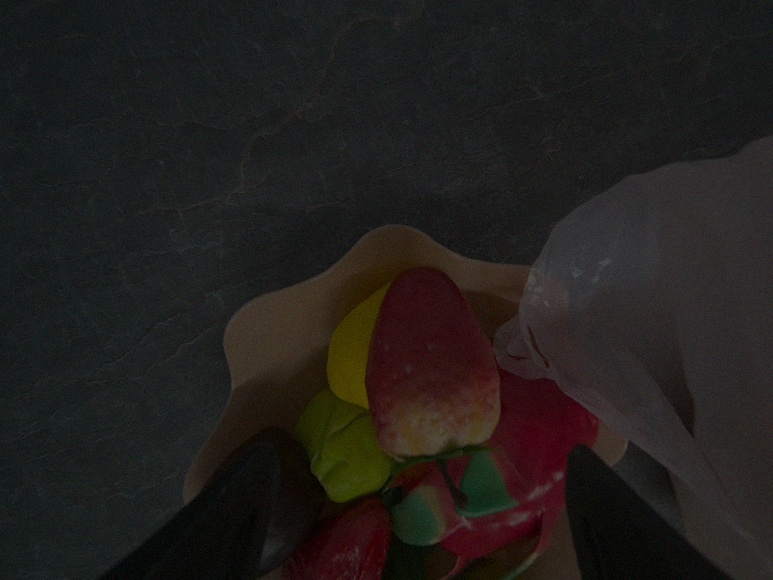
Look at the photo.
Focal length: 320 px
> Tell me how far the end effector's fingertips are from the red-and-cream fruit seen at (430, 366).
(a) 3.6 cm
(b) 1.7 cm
(a)
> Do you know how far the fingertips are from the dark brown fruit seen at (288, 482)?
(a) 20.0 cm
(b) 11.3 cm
(b)
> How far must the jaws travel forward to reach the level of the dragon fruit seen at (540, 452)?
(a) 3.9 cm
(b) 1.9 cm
(a)
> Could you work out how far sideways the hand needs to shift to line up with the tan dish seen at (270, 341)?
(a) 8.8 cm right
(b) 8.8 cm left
(b)
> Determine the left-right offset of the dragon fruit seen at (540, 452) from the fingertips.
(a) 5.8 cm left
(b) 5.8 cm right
(b)
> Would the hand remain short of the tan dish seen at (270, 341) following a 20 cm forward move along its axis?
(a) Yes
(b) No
(b)
